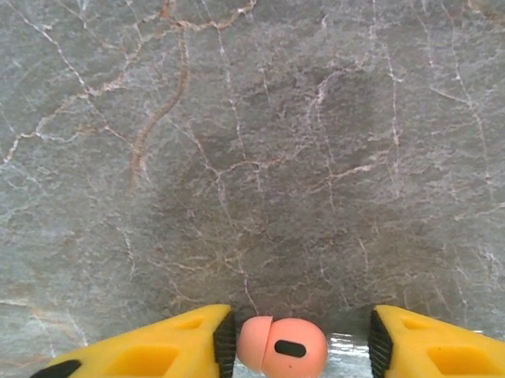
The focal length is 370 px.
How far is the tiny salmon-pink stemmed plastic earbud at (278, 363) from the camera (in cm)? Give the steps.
Actual size: about 1.9 cm
Opposite edges: (243, 363), (325, 363)
Size in pixels = 325 - 243 = 82 px
Distance from the camera = focal length * actual size / size in pixels = 370 * 1.9 / 82 = 8.6 cm
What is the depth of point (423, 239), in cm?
8.9
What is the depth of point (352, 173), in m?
0.086
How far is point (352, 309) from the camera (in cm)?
9.3
